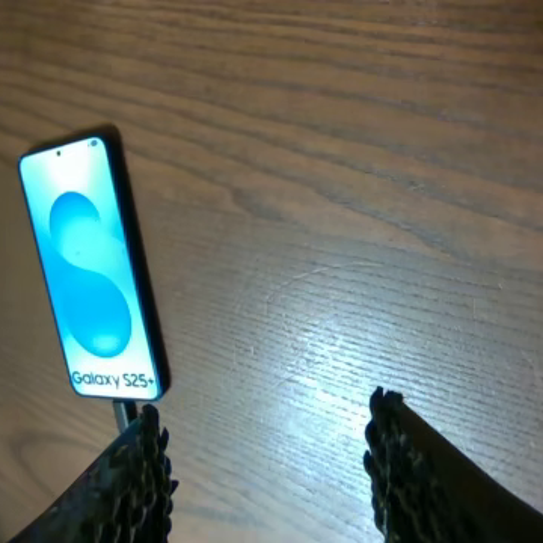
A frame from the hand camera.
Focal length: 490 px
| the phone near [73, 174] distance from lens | 27.8 centimeters |
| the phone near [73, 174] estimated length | 15.8 centimeters |
